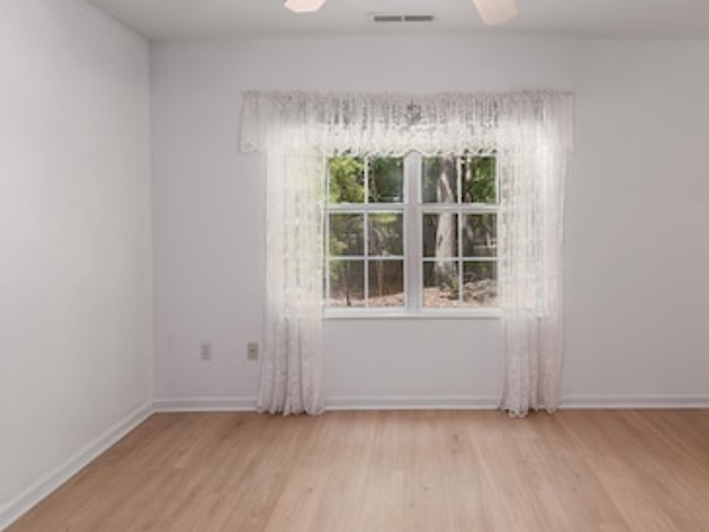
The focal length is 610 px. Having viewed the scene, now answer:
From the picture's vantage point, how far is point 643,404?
12.8 ft

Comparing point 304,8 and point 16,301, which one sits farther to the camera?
point 16,301

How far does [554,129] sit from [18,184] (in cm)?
293

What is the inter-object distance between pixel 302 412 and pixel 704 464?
235 cm

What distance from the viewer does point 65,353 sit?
3.27 meters

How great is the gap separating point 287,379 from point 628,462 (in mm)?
2096

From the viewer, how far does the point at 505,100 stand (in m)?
3.75

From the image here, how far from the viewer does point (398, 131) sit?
3.87m

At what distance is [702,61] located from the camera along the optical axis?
12.1ft

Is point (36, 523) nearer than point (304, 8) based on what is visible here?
No

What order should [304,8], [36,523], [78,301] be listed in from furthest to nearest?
[78,301] → [36,523] → [304,8]

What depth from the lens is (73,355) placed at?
3.34 m

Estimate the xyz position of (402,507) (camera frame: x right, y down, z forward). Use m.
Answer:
(0.23, 1.07, 2.79)

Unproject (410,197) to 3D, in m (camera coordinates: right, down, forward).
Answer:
(0.39, -0.46, 4.06)

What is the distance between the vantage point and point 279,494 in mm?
2993

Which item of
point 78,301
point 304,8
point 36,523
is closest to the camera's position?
point 304,8

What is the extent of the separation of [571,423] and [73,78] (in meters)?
3.41

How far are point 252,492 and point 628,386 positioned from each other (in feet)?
8.06

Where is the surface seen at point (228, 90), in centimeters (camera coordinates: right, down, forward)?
(-80, -115, 404)

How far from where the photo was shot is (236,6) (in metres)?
3.30

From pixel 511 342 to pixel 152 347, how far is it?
92.0 inches

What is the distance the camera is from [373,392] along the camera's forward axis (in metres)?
4.09
